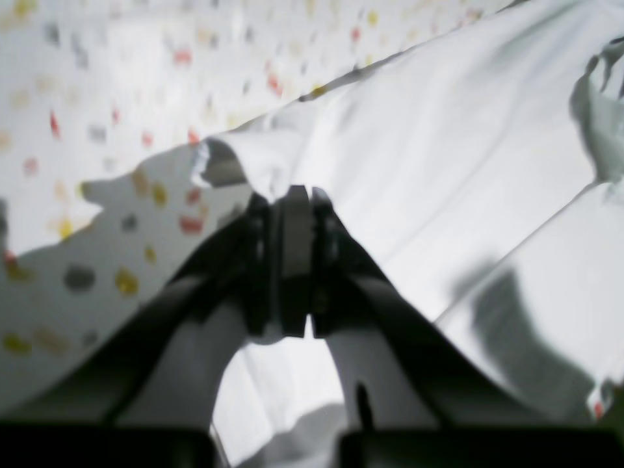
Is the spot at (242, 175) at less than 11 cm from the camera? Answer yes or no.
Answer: No.
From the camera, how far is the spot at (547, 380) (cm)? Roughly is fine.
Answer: I'd estimate 29 cm.
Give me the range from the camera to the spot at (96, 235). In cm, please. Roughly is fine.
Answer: The camera is 19 cm from the spot at (96, 235).
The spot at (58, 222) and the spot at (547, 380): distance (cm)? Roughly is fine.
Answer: I'd say 36 cm.
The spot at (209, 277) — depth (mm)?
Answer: The camera is 81 mm from the spot at (209, 277).
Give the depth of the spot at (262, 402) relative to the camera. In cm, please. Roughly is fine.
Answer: It's 20 cm away.
